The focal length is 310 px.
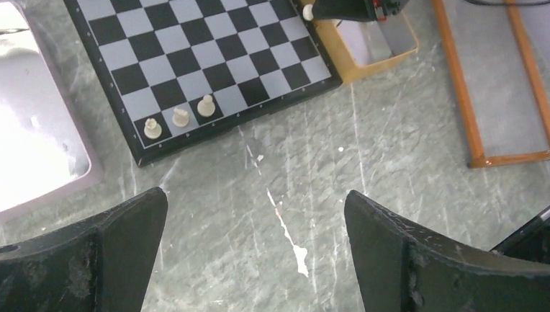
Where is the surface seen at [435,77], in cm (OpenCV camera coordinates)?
(25.7, -12.5, 50.2)

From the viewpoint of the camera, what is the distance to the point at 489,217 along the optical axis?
0.468 m

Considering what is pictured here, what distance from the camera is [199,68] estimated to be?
1.210 feet

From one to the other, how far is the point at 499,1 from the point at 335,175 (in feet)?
1.586

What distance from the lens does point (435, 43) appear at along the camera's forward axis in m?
0.519

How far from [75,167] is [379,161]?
37.1 centimetres

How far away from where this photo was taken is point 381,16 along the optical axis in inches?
10.14

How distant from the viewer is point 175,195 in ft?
1.131

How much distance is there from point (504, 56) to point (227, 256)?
578 mm

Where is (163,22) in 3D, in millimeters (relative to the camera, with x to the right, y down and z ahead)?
(-134, -160, 369)

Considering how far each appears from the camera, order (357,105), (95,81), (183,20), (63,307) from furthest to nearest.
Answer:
(357,105), (183,20), (95,81), (63,307)

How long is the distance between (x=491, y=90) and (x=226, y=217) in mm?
485

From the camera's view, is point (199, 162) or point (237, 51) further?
point (237, 51)

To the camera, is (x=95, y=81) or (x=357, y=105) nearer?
(x=95, y=81)

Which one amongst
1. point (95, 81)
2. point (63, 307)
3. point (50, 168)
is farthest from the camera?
point (95, 81)

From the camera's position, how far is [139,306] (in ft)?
0.385

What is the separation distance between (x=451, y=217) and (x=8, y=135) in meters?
0.554

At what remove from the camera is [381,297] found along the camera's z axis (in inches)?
4.02

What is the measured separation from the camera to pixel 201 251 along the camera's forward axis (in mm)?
339

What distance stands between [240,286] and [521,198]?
463mm

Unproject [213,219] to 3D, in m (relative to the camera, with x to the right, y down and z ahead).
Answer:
(-0.070, 0.072, 0.351)

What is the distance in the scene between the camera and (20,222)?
0.295m

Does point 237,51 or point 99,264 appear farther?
point 237,51
